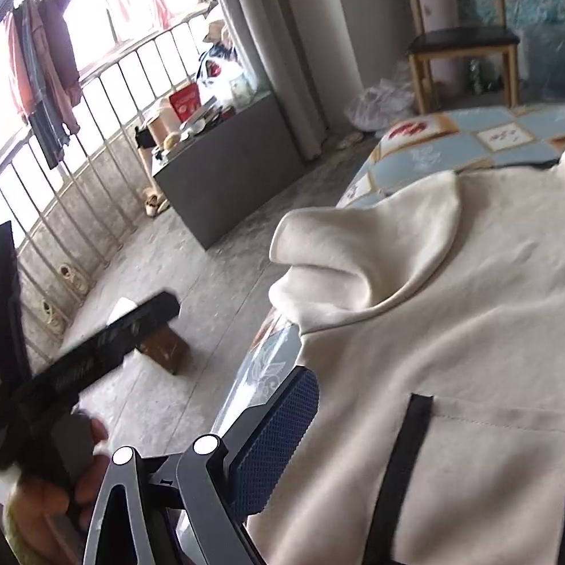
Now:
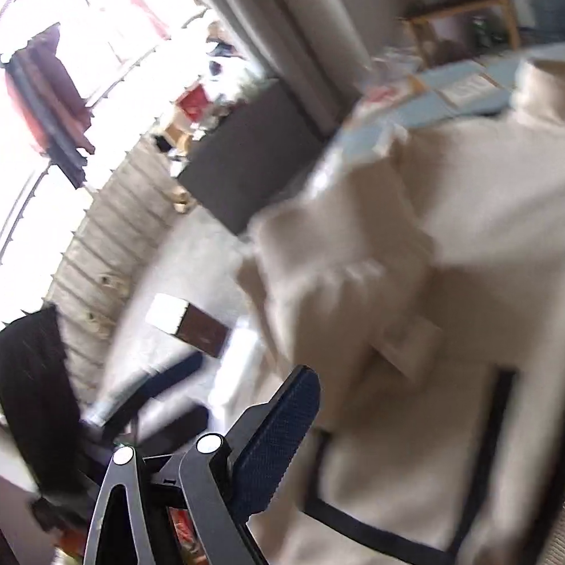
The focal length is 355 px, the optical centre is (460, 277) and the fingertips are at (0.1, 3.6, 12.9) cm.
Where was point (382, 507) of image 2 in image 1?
[469, 557]
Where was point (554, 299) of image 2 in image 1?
out of view
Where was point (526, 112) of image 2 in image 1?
out of view
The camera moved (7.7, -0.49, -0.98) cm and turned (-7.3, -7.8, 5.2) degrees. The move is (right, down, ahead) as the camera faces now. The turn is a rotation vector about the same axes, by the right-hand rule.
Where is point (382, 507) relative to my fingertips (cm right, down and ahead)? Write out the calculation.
Match in image 1: (469, 557)
Lens distortion: too large to triangulate
Depth by eye ≈ 15.7 cm
Right of the camera ≈ -4.2 cm
Down from the camera ≈ 12.3 cm
From the fingertips = (right, down, depth) - fingertips = (-4.2, 12.3, 15.7) - (0.1, 3.6, 12.9) = (-4.3, 8.7, 2.8) cm
Between the fingers? no
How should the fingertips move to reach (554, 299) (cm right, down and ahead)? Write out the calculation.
Match in image 1: out of view, so can't triangulate
Depth by eye ≈ 19.9 cm
Right of the camera = (x - centre x) × depth / focal length = (554 - 460) × 19.9 / 355 = 5.3 cm
Down from the camera = (y - centre y) × depth / focal length = (299 - 277) × 19.9 / 355 = 1.2 cm
From the fingertips = (right, down, depth) - fingertips = (5.3, 1.2, 19.9) - (0.1, 3.6, 12.9) = (5.2, -2.4, 7.0) cm
Between the fingers? no
